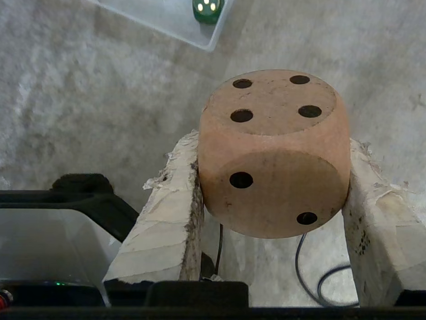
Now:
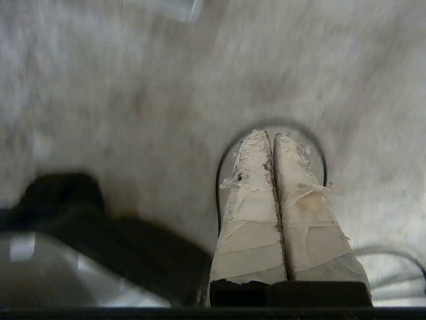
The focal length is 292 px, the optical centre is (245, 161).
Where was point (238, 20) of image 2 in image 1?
[247, 53]
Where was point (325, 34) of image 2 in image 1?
[318, 66]
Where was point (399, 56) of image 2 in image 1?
[381, 87]
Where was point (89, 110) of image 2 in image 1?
[114, 122]
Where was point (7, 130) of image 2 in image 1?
[39, 136]
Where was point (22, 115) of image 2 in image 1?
[55, 124]
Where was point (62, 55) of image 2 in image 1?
[97, 75]
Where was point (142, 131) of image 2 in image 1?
[158, 142]
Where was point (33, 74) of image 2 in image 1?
[70, 89]
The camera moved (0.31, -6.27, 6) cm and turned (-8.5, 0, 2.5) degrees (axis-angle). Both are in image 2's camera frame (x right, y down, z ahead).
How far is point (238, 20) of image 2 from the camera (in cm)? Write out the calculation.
In image 1: (247, 53)
Lens distortion: small
With the camera's turn undone = (247, 53) rotated by (8.5, 0, -2.5) degrees = (241, 1)
Disparity in y = 1 − 20 = -19 px
Pixels from centre = 1 − 161 = -160 px
Depth = (focal length × move down − pixels from centre × move ahead) ÷ disparity = (292 × (-6.27) − (-160) × 6) ÷ (-19) = (-1830.84 − (-960)) ÷ (-19) = -870.84 ÷ (-19) = 45.8 cm
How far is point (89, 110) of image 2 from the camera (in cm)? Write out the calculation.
In image 1: (114, 122)
Lens distortion: small
With the camera's turn undone = (114, 122) rotated by (8.5, 0, -2.5) degrees = (107, 83)
Disparity in y = 83 − 110 = -27 px
Pixels from centre = 83 − 161 = -78 px
Depth = (focal length × move down − pixels from centre × move ahead) ÷ disparity = (292 × (-6.27) − (-78) × 6) ÷ (-27) = (-1830.84 − (-468)) ÷ (-27) = -1362.84 ÷ (-27) = 50.5 cm
